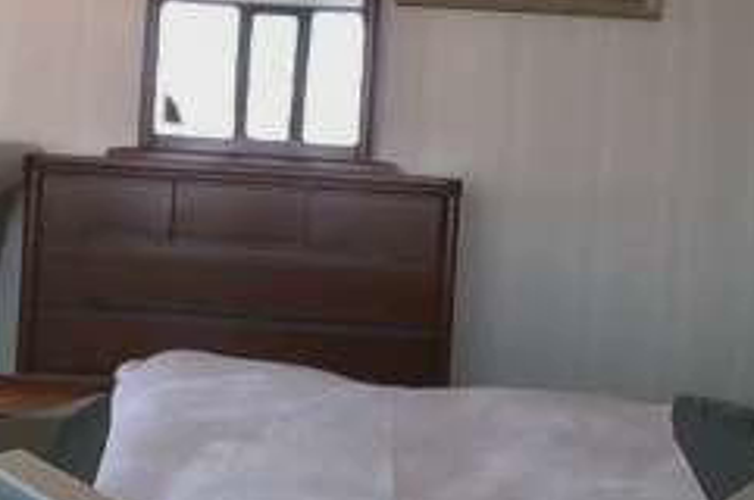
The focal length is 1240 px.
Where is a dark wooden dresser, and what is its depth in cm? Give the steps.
Location: (311, 264)
Endpoints: (22, 261), (450, 275)
Apparent size = sqrt((450 - 22)^2 + (275 - 261)^2) = 428 px
True size: about 109.8 cm
Depth = focal length * true size / apparent size = 1240 * 109.8 / 428 = 318.1 cm
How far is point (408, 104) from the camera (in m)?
3.615
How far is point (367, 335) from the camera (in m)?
3.153
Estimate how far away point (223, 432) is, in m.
1.352
